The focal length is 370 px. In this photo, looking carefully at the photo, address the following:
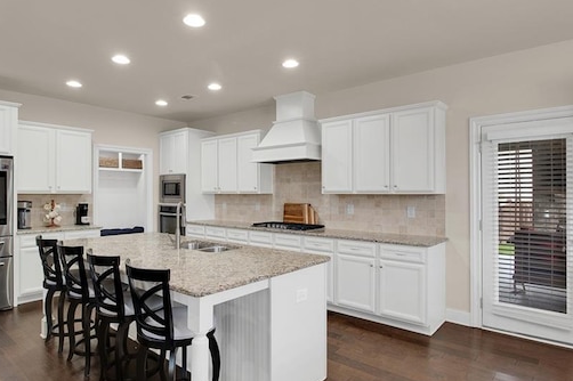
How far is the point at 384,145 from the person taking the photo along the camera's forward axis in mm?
4122

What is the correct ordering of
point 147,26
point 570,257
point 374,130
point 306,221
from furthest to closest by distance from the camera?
point 306,221 > point 374,130 > point 570,257 > point 147,26

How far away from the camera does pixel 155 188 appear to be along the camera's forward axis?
6331 mm

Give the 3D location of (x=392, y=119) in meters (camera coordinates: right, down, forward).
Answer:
(1.13, -0.77, 4.07)

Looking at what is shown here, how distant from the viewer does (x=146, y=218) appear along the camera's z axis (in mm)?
6265

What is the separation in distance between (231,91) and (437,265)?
10.5 feet

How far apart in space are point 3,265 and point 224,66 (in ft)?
11.1

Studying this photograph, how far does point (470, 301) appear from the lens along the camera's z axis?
3.90 meters

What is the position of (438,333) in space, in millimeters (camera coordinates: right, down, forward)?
(1453, 1372, 3701)

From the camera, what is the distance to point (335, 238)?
164 inches

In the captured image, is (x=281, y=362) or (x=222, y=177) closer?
(x=281, y=362)

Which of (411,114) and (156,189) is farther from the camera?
(156,189)

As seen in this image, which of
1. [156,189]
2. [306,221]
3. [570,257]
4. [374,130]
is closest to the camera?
[570,257]

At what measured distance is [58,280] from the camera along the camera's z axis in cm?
301

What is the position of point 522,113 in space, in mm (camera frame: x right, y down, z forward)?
(2188, -722, 3591)

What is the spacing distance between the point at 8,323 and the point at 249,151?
11.6 ft

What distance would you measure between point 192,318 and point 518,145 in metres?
3.39

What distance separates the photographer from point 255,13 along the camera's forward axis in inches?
106

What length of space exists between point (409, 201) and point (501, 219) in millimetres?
898

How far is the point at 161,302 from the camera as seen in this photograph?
243cm

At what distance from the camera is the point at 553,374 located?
9.56 ft

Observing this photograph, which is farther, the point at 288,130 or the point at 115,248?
the point at 288,130

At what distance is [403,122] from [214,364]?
2989 mm
